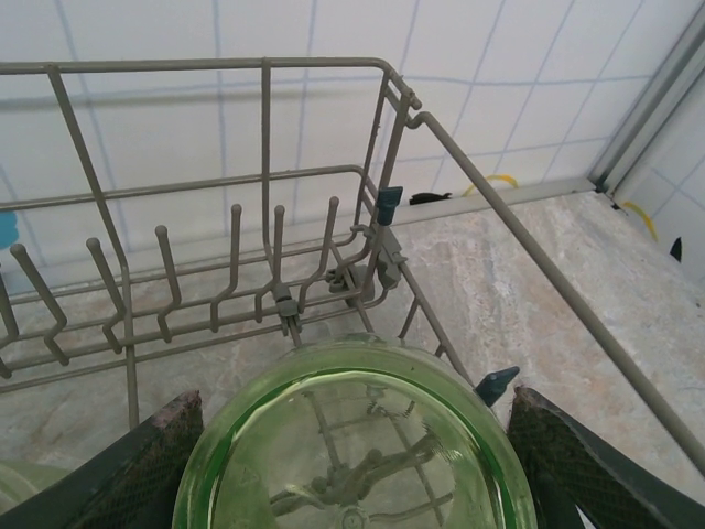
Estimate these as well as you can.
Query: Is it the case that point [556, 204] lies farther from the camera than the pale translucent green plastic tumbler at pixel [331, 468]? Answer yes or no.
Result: Yes.
